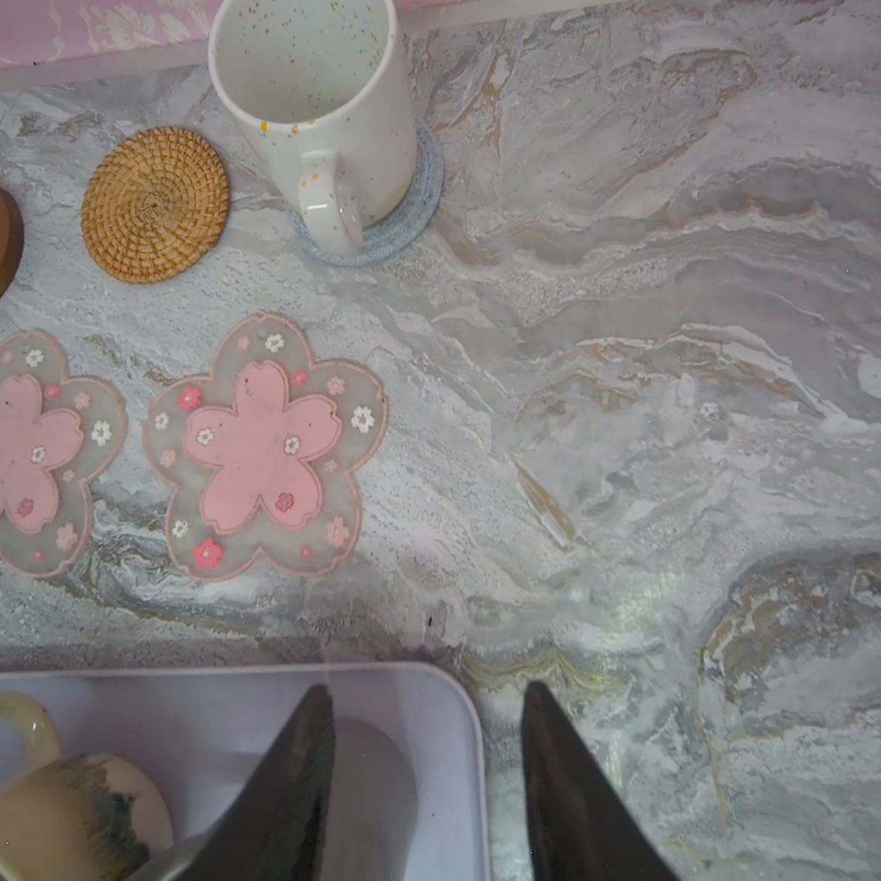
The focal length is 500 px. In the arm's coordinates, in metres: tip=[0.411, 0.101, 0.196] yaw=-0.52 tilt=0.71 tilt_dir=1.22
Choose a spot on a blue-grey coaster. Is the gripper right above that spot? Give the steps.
Blue-grey coaster: at (421, 214)
Where the gripper would land: (464, 607)
Gap right in the image: about -0.022 m
Gap up in the image: about 0.219 m
Image right, in the arm's axes = (cos(yaw), sin(yaw)) = (cos(-0.52), sin(-0.52)) = (0.868, -0.497)
Image up, in the arm's axes = (-sin(yaw), cos(yaw)) = (0.497, 0.868)
Move = gap right * image right + gap up * image up = -0.022 * (0.868, -0.497) + 0.219 * (0.497, 0.868) = (0.090, 0.201) m
Goal = tip + move = (0.411, 0.101) + (0.090, 0.201) = (0.501, 0.302) m
Length of the move = sqrt(0.090^2 + 0.201^2) = 0.220 m
Lined up (within 0.02 m)? 0.220 >= 0.02, so no
